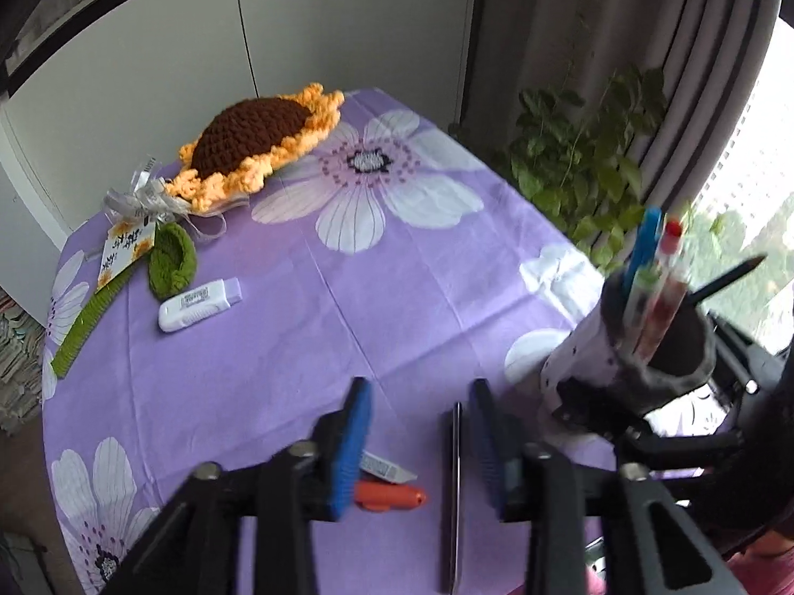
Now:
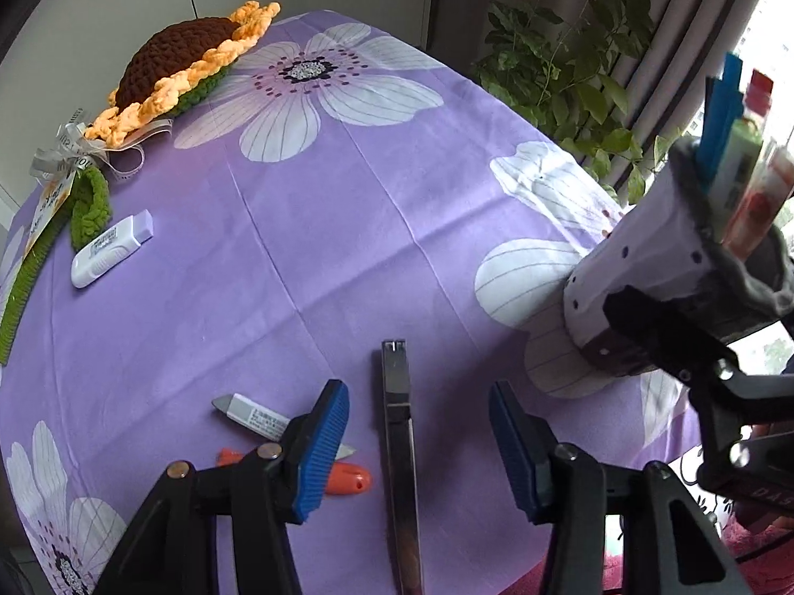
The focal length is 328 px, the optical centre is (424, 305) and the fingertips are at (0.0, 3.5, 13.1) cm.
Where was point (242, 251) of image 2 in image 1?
[329, 327]
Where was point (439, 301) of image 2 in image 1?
[479, 376]
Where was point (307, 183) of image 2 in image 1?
[379, 276]
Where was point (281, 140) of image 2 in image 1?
[353, 232]
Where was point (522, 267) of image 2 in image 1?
[538, 350]
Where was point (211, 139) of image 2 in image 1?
[288, 219]
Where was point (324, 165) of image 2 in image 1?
[391, 261]
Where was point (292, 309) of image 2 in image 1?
[373, 377]
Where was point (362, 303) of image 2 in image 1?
[425, 376]
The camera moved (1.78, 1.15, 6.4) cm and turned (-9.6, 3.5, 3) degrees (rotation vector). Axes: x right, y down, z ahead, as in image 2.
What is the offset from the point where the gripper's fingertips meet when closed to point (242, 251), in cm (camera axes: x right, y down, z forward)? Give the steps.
In image 1: (329, 327)
Lens distortion: too large to triangulate
Depth by eye ≈ 15.7 cm
Right of the camera ≈ -9.9 cm
Down from the camera ≈ -2.9 cm
From the fingertips = (right, down, depth) - fingertips = (-9.9, -2.9, 15.7) - (0.0, 3.5, 13.1) = (-9.9, -6.4, 2.6) cm
Between the fingers? no
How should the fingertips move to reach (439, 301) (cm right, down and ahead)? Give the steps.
In image 1: (479, 376)
Lens distortion: too large to triangulate
Depth by eye ≈ 15.6 cm
Right of the camera = (x - centre x) * depth / focal length = (439 - 424) * 15.6 / 328 = 0.7 cm
Down from the camera = (y - centre y) * depth / focal length = (301 - 305) * 15.6 / 328 = -0.2 cm
From the fingertips = (right, down, depth) - fingertips = (0.7, -0.2, 15.6) - (0.0, 3.5, 13.1) = (0.7, -3.7, 2.5) cm
Between the fingers? no
